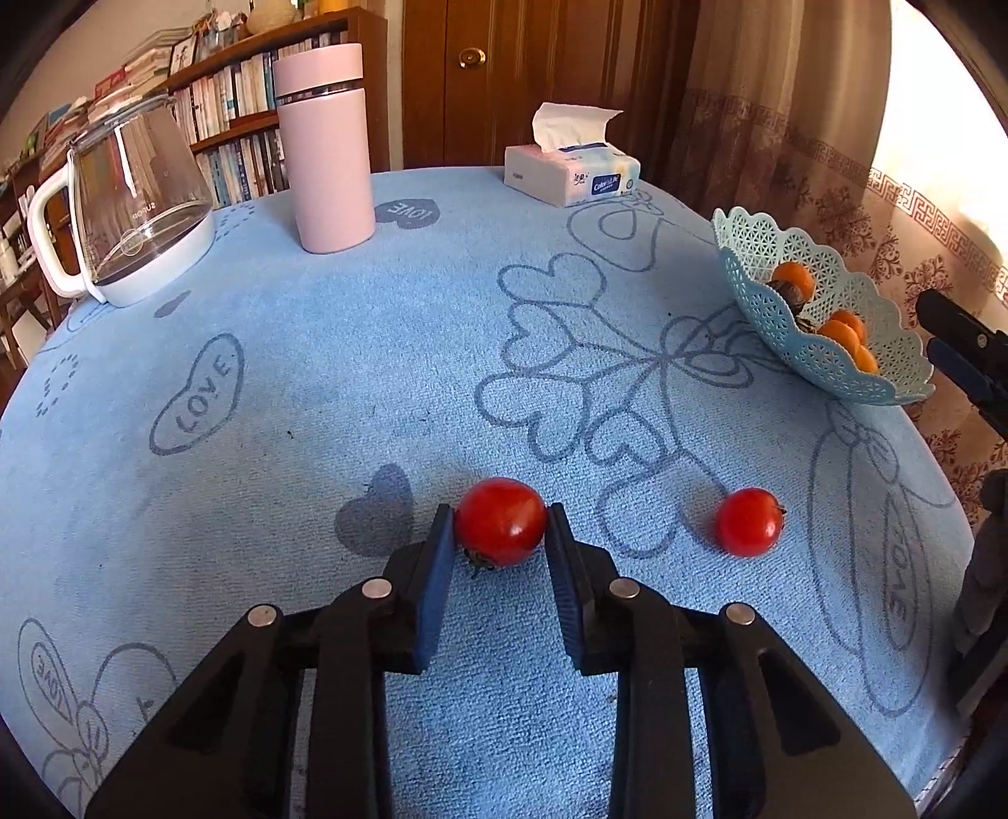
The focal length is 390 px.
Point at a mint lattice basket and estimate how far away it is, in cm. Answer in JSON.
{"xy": [754, 246], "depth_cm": 26.4}
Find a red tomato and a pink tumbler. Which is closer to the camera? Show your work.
Red tomato: pixel (502, 516), depth ≈ 11.1 cm
Pink tumbler: pixel (313, 152), depth ≈ 19.7 cm
Depths: 11.1 < 19.7
Closer to the camera: red tomato
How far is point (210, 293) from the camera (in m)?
0.218
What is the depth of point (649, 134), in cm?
89.2
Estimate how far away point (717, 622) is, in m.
0.067
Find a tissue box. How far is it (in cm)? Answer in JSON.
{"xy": [575, 174], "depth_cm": 31.0}
